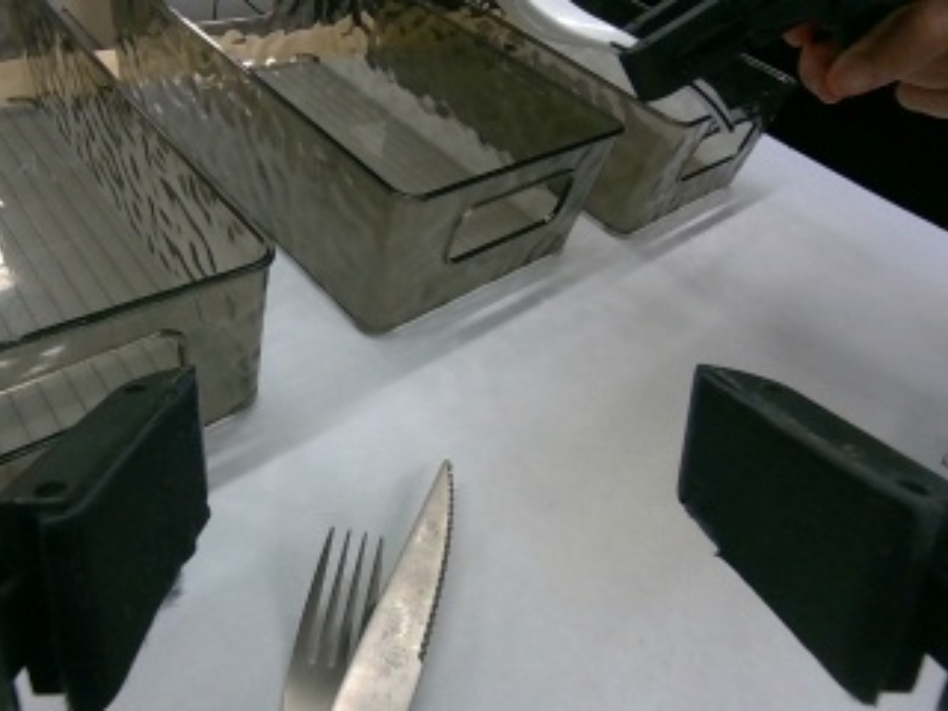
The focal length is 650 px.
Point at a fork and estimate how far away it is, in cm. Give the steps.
Pixel: (330, 632)
Edges: (304, 615), (358, 632)
Apparent size = √((358 − 304)² + (632 − 615)²) = 57 px
Actual size ≈ 1.7 cm
Depth = focal length × actual size / apparent size = 650 × 1.7 / 57 = 19.4 cm
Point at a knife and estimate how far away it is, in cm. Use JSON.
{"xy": [386, 662], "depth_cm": 18.7}
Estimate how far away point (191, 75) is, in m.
0.325
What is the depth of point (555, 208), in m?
0.333
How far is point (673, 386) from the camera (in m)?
0.311
